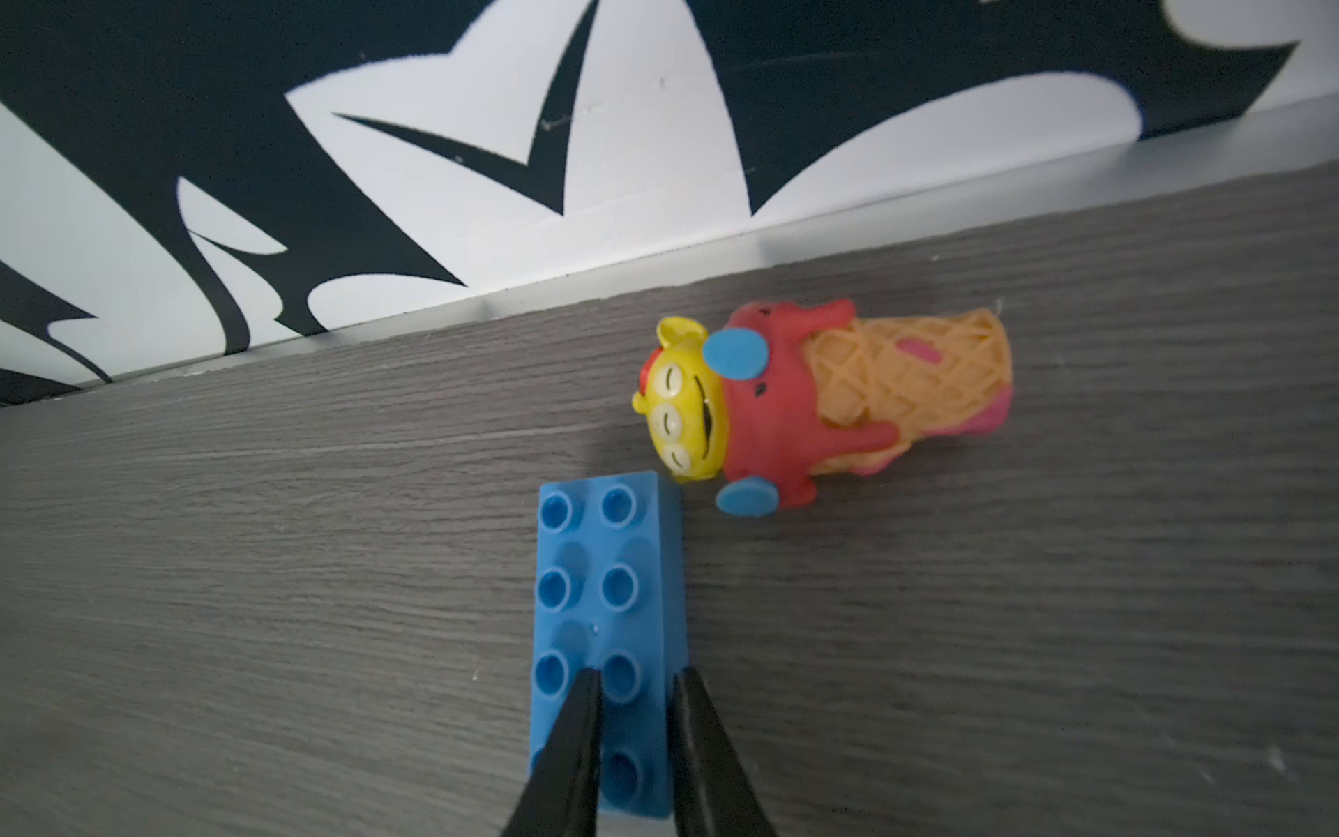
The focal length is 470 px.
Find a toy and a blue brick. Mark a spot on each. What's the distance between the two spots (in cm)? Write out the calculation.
Toy: pixel (783, 399), depth ≈ 8.7 cm
Blue brick: pixel (611, 620), depth ≈ 9.4 cm
Offset across the image ≈ 5.2 cm
Depth offset = 9.4 - 8.7 = 0.7 cm
Total distance = √(offset across the image² + depth offset²) = √(5.2² + 0.7²) = 5.2 cm
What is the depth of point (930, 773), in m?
0.092
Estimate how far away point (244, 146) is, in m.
0.167
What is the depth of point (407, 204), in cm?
17.7
